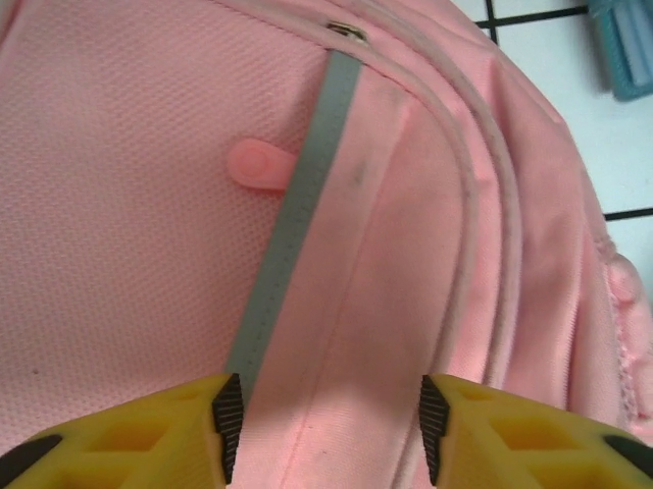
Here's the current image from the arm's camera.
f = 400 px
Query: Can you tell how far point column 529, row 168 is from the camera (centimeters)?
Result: About 14.0 centimeters.
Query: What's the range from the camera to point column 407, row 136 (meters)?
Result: About 0.117 meters.
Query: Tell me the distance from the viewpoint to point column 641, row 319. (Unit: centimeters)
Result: About 13.3 centimeters.
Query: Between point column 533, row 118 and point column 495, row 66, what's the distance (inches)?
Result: About 1.0 inches.
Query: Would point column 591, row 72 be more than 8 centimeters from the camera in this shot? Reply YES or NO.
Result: YES.
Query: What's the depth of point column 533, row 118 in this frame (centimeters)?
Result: About 14.0 centimeters.
